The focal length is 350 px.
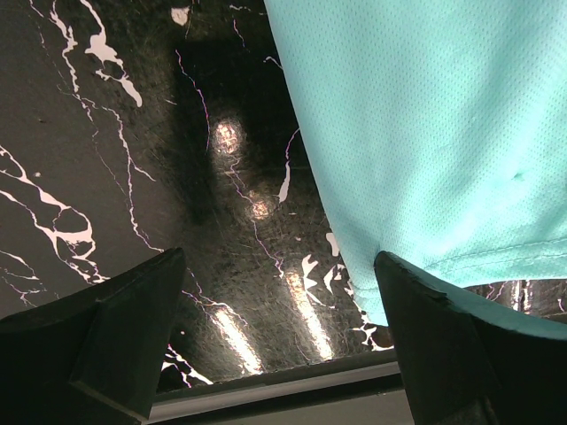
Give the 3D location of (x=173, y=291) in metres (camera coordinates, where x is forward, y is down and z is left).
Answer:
(0.135, 0.030, 0.044)

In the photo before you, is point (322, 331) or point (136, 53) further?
point (322, 331)

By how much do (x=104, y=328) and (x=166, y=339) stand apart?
4.9 cm

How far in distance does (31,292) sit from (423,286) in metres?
0.197

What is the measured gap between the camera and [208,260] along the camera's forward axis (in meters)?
0.171

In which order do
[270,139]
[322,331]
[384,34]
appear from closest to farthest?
[384,34] → [270,139] → [322,331]

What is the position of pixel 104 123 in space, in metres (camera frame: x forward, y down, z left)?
(0.135, -0.036, 0.071)

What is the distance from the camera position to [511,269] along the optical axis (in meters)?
0.158

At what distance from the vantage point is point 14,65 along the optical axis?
0.123m

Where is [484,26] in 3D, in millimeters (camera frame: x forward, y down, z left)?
(110, -61, -64)

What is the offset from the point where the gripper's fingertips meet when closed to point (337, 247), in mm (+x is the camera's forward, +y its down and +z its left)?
(17, -4, -27)

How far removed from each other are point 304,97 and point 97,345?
98mm

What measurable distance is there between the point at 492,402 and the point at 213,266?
131 mm

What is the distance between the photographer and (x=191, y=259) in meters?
0.171

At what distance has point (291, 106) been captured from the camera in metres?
0.131

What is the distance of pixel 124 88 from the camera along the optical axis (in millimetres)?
127

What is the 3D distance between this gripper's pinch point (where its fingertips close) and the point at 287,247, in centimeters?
1.8

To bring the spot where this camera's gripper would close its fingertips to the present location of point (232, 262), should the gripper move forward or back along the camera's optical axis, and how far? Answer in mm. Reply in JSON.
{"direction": "forward", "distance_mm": 22}

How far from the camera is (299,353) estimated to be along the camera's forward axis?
20.9 cm

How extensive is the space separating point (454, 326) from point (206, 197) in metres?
0.108

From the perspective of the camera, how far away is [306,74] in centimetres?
11.8

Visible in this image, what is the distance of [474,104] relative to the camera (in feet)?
0.402

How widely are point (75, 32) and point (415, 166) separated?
0.432 ft

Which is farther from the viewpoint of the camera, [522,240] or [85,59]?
[522,240]

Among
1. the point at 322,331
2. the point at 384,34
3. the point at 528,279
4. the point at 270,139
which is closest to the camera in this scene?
the point at 384,34

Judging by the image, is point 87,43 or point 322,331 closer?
point 87,43

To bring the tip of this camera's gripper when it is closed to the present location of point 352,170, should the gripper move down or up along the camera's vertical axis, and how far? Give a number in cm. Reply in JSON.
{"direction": "up", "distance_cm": 3.7}
